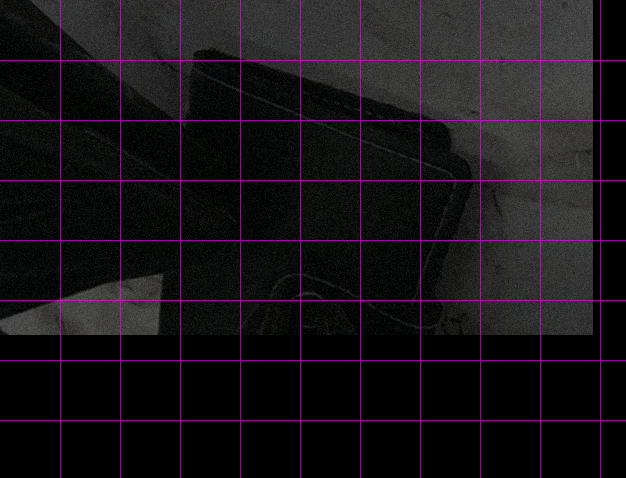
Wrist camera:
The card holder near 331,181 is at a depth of 14.8 cm.
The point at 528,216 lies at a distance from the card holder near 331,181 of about 4.5 cm.
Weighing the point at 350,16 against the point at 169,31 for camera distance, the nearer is the point at 350,16.
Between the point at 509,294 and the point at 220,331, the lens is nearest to the point at 509,294.
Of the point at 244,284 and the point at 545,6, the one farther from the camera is the point at 244,284.
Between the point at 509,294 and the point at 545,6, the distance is 6.3 cm.
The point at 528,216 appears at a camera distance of 13.7 cm.
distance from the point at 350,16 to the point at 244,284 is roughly 7.4 cm
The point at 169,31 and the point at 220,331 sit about 8.6 cm from each other.
